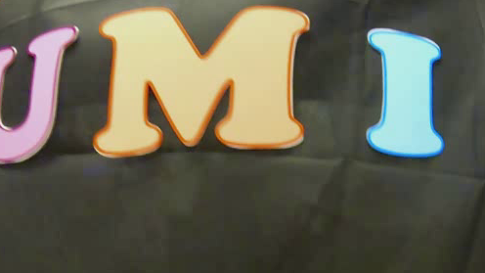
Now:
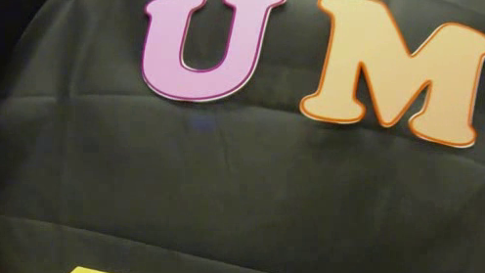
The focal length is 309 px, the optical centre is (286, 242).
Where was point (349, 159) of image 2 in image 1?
[164, 188]
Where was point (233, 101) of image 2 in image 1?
[45, 153]
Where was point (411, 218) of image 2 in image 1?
[242, 240]
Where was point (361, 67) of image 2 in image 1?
[148, 85]
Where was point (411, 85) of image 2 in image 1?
[209, 91]
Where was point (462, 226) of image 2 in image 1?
[308, 236]
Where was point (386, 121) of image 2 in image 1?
[188, 138]
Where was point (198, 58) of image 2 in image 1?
[13, 115]
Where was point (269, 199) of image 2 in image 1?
[93, 247]
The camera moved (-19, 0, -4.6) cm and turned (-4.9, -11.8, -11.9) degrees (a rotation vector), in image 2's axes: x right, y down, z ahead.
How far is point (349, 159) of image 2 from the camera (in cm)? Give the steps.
In image 1: (164, 188)
Lens distortion: too large to triangulate
Estimated depth ≈ 50.4 cm
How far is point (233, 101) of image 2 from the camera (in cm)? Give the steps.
In image 1: (45, 153)
Lens distortion: too large to triangulate
Estimated depth ≈ 49.0 cm
